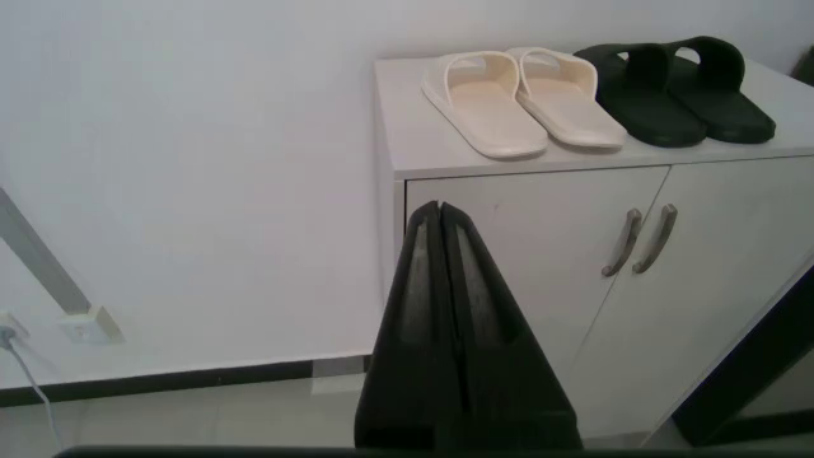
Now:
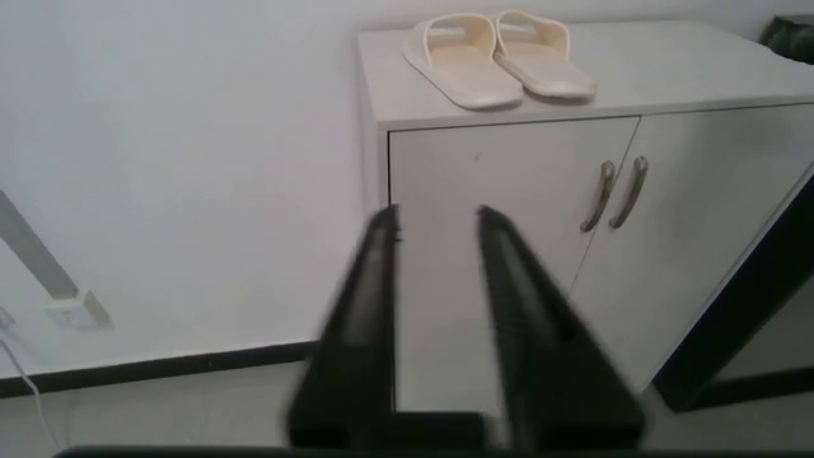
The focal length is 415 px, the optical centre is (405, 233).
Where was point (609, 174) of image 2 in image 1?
[636, 221]
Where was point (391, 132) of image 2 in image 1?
[408, 181]
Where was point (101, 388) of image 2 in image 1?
[110, 399]
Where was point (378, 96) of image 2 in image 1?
[396, 141]
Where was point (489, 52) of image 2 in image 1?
[511, 91]
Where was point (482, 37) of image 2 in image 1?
[505, 74]
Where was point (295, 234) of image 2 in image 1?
[307, 256]
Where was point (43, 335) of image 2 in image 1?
[56, 347]
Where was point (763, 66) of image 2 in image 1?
[802, 106]
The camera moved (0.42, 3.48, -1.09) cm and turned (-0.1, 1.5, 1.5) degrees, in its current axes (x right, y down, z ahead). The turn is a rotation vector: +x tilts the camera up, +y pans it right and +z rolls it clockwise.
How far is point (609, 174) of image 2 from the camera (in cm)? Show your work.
Same point in image 1: (636, 221)
Lens distortion: small
Without the rotation = (636, 221) rotated by (0.1, -1.5, -1.5) degrees = (622, 215)
Disparity in y = 215 − 174 = 41 px
Pixels from centre = 215 − 233 = -18 px
Depth = (focal length × move down − pixels from centre × move ahead) / disparity = (415 × 3.48 − (-18) × (-1.09)) / 41 = (1444.2 − 19.62) / 41 = 1424.58 / 41 = 34.7 cm
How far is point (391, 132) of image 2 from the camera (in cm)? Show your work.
Same point in image 1: (408, 181)
Lens distortion: small
Without the rotation = (408, 181) rotated by (0.1, -1.5, -1.5) degrees = (396, 180)
Disparity in y = 180 − 132 = 48 px
Pixels from centre = 180 − 233 = -53 px
Depth = (focal length × move down − pixels from centre × move ahead) / disparity = (415 × 3.48 − (-53) × (-1.09)) / 48 = (1444.2 − 57.77) / 48 = 1386.43 / 48 = 28.9 cm
